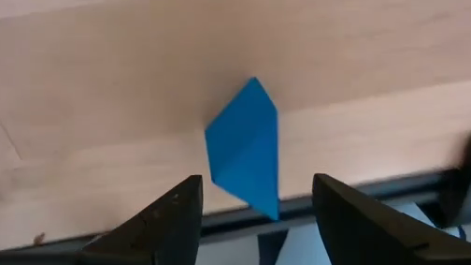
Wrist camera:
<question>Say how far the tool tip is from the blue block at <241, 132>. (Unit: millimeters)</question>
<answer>From the end effector fingertips to the blue block at <241, 132> it is 25 millimeters.</answer>
